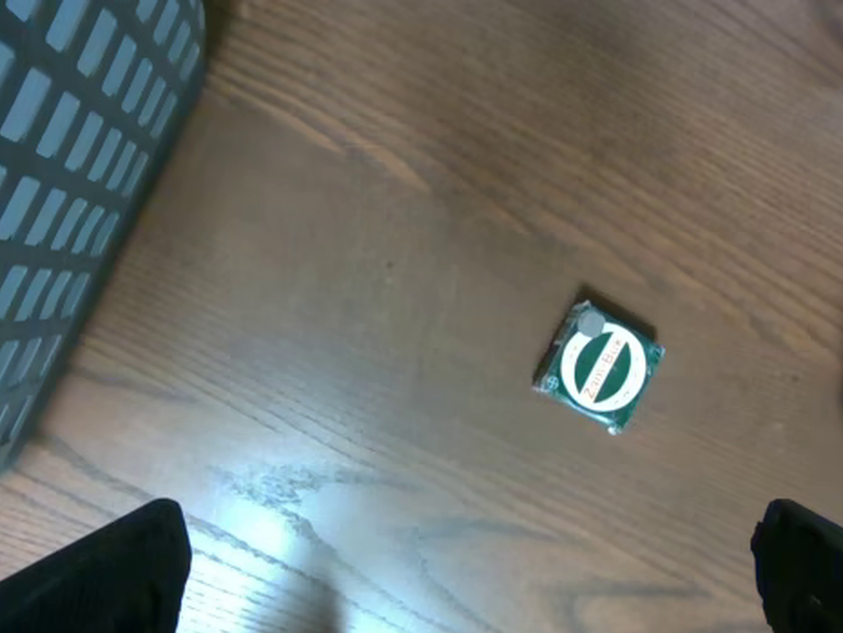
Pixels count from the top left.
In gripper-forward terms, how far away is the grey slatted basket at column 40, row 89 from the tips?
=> 15.5 cm
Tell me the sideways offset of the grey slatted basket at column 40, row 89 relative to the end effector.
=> 15.4 cm to the left
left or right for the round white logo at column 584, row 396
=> right
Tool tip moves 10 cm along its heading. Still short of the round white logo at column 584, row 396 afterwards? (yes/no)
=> yes
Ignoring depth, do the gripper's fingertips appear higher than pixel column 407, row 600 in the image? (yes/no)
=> yes
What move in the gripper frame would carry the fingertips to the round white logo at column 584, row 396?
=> 7.5 cm to the right / 13.2 cm down / 24.8 cm forward
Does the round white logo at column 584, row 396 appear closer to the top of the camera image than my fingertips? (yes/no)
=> yes
